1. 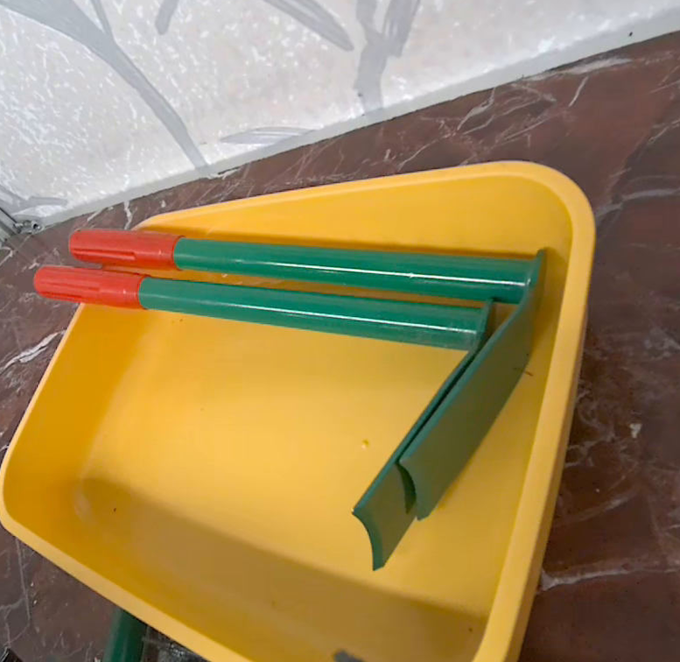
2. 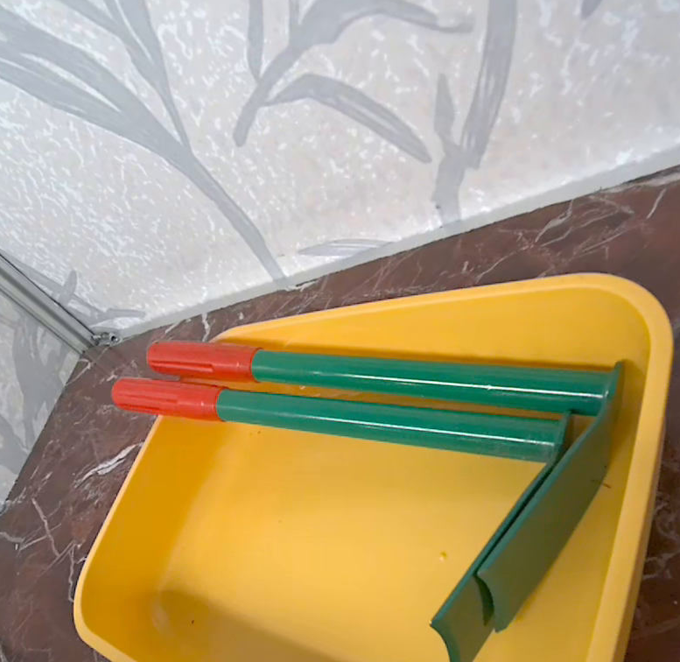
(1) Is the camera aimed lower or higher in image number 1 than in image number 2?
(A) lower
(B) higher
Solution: (A)
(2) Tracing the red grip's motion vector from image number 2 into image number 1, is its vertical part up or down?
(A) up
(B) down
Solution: (A)
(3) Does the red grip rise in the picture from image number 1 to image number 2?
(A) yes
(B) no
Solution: (B)
